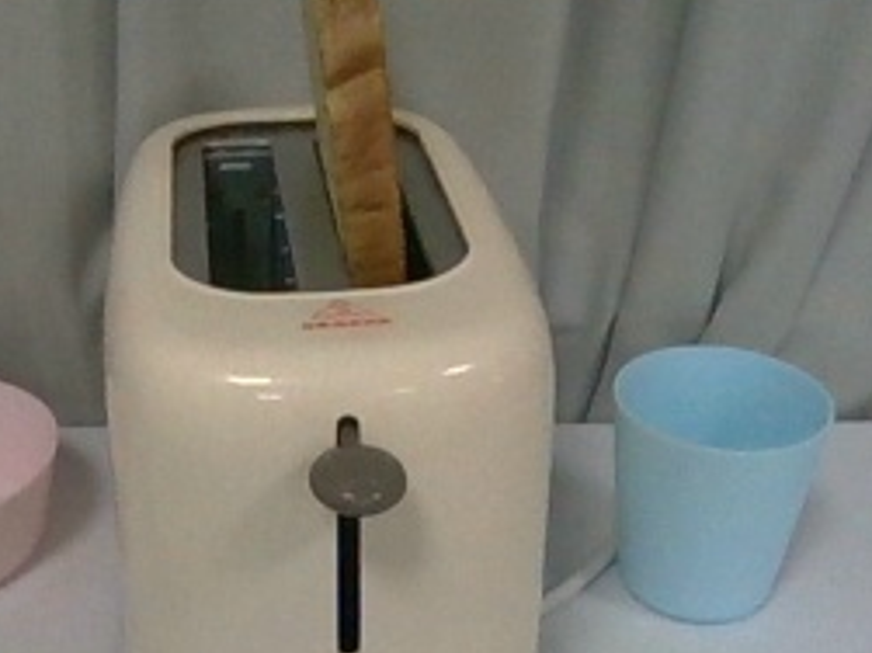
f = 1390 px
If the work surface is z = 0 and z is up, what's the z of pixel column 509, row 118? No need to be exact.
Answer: ~16 cm
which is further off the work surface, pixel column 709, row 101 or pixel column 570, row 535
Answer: Pixel column 709, row 101
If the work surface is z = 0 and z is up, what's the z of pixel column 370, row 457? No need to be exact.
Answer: ~14 cm
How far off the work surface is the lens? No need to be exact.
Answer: ~33 cm
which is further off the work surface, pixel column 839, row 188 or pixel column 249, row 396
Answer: Pixel column 249, row 396
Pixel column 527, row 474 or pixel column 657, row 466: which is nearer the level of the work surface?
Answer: Pixel column 657, row 466
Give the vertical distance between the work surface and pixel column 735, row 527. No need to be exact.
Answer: ~5 cm
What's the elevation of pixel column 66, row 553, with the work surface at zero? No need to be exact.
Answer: ~0 cm
